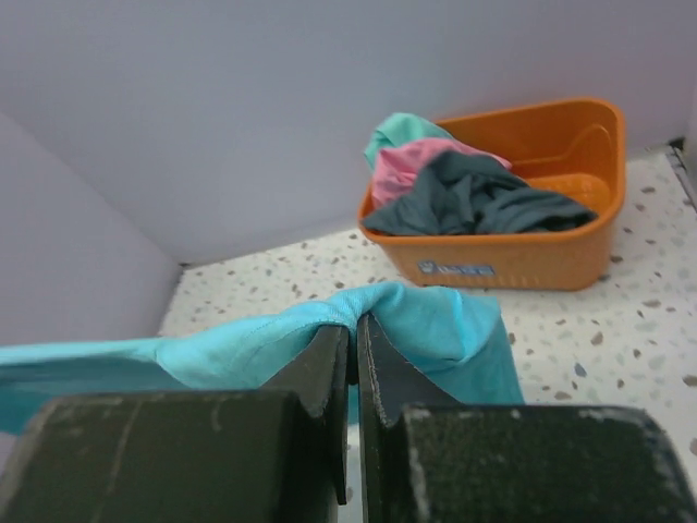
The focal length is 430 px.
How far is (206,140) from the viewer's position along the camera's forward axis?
0.84 m

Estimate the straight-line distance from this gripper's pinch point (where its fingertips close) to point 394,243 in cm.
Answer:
49.9

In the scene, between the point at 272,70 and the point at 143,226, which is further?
the point at 143,226

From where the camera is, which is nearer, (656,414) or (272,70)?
(656,414)

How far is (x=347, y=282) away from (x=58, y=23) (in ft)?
2.17

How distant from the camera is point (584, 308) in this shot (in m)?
0.63

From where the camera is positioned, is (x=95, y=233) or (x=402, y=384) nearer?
(x=402, y=384)

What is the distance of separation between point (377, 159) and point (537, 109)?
26.9 centimetres

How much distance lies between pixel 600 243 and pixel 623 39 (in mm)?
322

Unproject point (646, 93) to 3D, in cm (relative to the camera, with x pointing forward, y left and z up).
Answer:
(68.0, -46.5, 28.1)

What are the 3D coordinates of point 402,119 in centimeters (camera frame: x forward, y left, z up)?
(71.1, -7.5, 24.7)

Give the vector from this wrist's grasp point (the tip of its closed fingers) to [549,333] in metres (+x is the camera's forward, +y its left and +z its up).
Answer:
(0.476, -0.283, -0.079)

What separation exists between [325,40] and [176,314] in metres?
0.72

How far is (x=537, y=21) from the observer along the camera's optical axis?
24.29 inches

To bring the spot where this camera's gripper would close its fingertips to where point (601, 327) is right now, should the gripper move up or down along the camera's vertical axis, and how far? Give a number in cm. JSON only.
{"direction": "down", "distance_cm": 6.6}

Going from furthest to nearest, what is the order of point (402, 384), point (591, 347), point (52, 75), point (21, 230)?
point (21, 230)
point (52, 75)
point (591, 347)
point (402, 384)

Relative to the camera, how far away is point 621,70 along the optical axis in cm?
65.7

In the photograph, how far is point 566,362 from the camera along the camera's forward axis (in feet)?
1.94

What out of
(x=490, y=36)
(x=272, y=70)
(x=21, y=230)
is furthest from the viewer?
(x=21, y=230)

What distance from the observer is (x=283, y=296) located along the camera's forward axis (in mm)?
918

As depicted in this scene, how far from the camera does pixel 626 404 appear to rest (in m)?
0.53

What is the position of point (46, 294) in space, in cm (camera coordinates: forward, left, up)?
(86.1, 63.3, -5.4)

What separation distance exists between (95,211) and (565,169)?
101.2 centimetres

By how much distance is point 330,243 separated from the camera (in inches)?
37.77

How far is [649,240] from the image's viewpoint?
0.65m

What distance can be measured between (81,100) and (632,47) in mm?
949

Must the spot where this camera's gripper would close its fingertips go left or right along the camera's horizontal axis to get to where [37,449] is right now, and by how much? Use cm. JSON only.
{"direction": "left", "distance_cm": 2.2}
